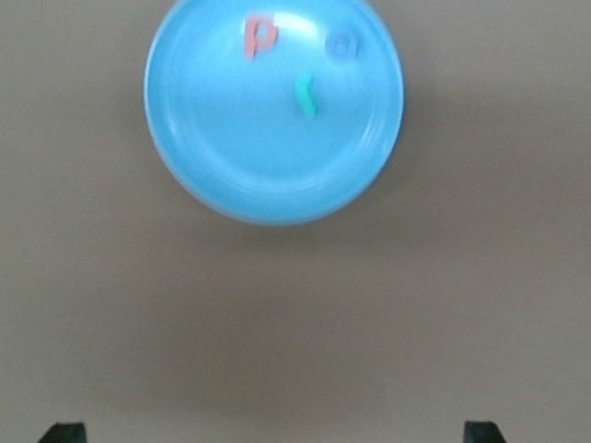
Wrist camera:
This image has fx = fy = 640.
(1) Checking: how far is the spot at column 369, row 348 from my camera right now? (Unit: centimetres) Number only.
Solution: 58.1
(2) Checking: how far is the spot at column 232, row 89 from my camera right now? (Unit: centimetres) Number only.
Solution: 50.5
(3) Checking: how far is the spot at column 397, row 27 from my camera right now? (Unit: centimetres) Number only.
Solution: 48.6
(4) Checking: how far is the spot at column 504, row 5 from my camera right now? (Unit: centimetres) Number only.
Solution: 47.6
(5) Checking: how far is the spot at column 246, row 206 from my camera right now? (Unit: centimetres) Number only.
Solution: 52.5
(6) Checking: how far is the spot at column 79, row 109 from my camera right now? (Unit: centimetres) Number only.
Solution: 52.3
